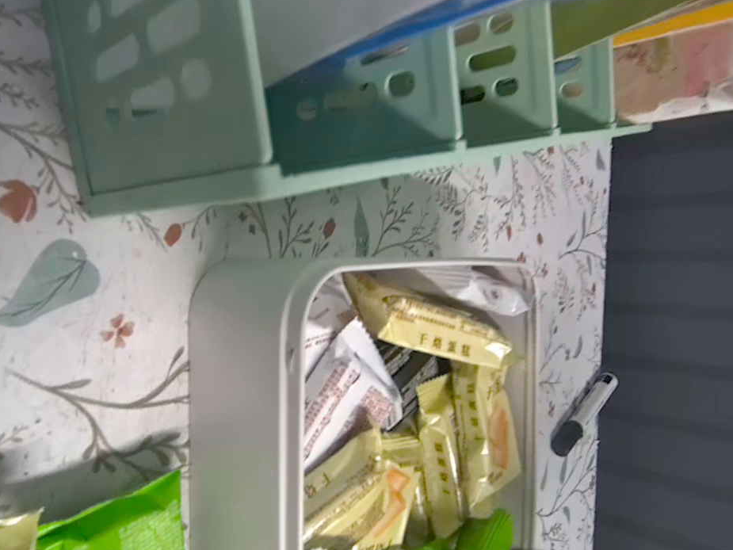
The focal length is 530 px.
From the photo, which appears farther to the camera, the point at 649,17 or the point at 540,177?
the point at 540,177

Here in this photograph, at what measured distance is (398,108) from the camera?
0.585 ft

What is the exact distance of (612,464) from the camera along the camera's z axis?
25.04 inches

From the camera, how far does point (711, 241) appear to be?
1.976ft

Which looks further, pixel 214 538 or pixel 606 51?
pixel 606 51

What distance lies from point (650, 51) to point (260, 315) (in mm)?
275

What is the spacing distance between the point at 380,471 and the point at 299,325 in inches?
3.36

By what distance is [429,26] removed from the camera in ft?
0.476

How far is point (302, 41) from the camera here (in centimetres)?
15.2

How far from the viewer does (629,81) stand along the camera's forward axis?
32.7 cm

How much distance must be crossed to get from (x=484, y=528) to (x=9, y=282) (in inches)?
9.58

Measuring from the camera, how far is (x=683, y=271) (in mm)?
615

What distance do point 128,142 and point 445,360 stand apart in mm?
202

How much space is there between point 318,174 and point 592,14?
179 mm

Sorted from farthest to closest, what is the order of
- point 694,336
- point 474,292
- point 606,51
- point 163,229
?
point 694,336, point 606,51, point 474,292, point 163,229

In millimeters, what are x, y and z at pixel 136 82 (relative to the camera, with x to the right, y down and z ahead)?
(-59, -46, 130)

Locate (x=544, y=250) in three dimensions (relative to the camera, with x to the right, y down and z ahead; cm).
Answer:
(14.4, -1.8, 46.0)

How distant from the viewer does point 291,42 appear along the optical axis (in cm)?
15.5

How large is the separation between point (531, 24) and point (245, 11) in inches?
6.18

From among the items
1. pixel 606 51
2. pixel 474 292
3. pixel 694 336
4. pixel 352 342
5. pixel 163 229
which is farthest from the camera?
pixel 694 336

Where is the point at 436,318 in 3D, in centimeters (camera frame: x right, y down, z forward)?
(2.8, 1.8, 22.9)

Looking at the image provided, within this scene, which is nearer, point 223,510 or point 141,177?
point 141,177

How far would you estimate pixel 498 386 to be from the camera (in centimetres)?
28.4
